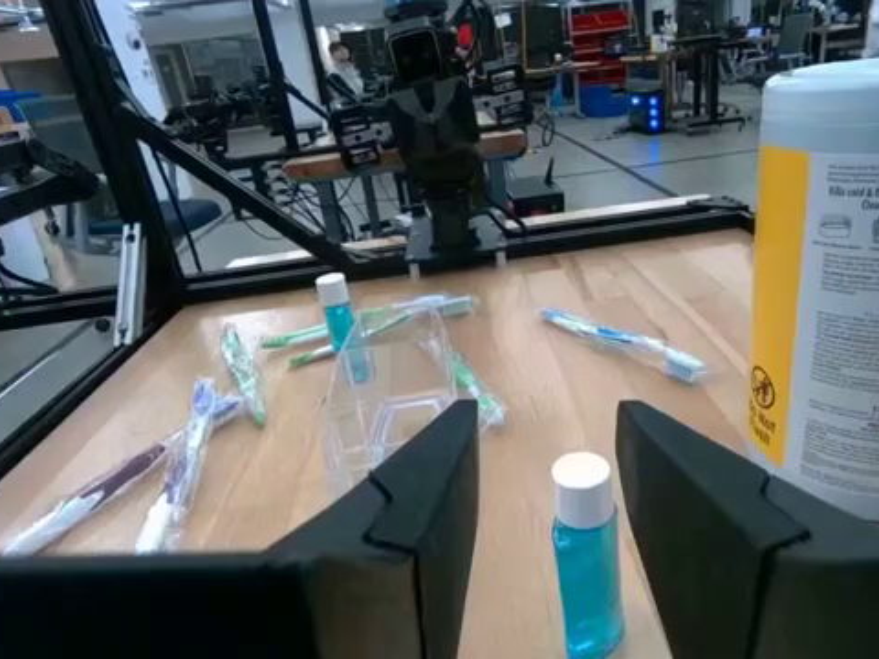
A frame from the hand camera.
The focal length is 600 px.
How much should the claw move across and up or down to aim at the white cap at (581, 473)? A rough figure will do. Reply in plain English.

Shift it 2 centimeters to the right and 8 centimeters down.

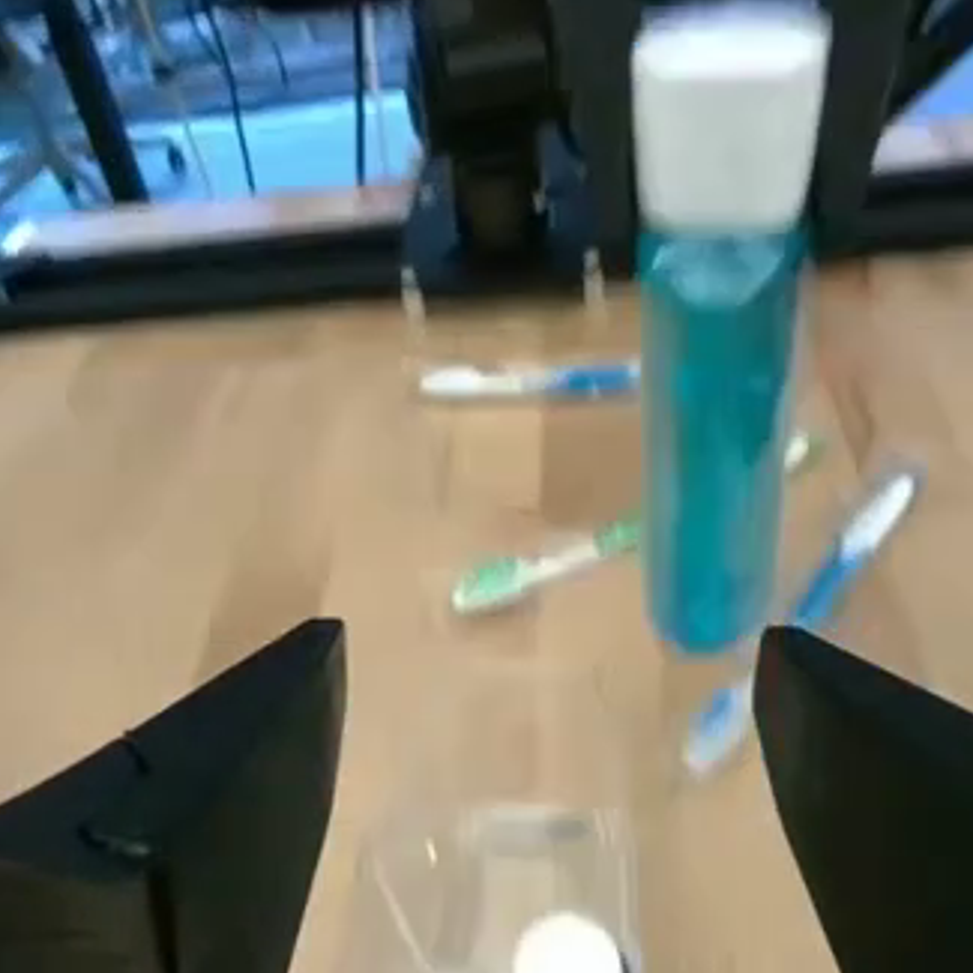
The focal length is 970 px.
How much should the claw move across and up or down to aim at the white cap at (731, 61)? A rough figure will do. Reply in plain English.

Shift it 2 centimeters to the right and 6 centimeters up.

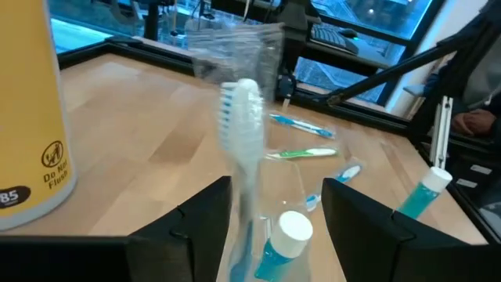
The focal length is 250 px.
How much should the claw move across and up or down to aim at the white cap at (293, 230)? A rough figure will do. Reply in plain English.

Shift it 1 centimeter to the right and 5 centimeters down.

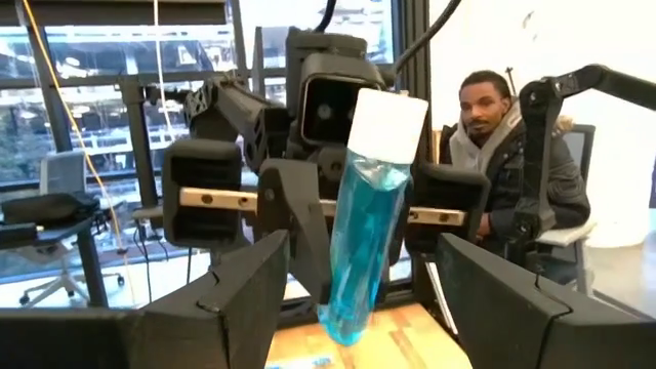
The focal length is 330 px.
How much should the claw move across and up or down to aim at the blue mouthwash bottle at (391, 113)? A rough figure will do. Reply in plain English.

Shift it 1 centimeter to the right and 4 centimeters up.

